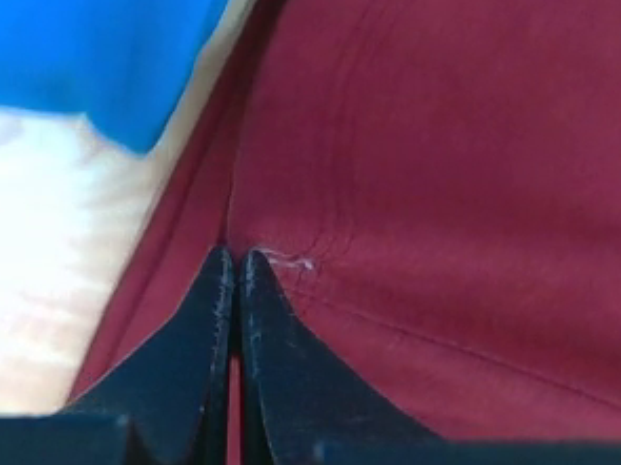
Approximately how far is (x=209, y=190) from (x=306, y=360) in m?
0.10

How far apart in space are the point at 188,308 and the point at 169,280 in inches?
3.41

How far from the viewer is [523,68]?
20.1 centimetres

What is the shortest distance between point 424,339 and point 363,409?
137mm

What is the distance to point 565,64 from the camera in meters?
0.20

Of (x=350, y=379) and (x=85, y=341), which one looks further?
(x=85, y=341)

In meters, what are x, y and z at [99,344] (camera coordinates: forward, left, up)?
(0.204, 0.053, -0.028)

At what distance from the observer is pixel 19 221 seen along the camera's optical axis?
7.48 inches

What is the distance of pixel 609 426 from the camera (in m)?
0.24

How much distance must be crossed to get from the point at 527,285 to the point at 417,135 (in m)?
0.05

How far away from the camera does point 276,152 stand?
19.4cm

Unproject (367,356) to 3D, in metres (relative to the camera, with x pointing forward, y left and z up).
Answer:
(0.218, -0.014, -0.032)

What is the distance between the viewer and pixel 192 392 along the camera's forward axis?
87 mm

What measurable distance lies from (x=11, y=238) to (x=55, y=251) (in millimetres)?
11

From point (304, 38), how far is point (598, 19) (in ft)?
0.24

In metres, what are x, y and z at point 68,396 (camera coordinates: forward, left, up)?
(0.208, 0.062, -0.042)

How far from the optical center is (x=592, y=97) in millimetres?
208

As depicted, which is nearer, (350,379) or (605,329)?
(350,379)

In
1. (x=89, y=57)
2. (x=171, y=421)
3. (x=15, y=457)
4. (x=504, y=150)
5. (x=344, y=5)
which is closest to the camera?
(x=15, y=457)

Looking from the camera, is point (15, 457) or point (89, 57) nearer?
point (15, 457)

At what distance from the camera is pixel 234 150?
19.4 cm

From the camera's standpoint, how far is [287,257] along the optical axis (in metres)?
0.20

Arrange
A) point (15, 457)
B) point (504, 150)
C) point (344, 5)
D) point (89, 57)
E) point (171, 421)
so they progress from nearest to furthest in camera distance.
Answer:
point (15, 457), point (171, 421), point (89, 57), point (344, 5), point (504, 150)
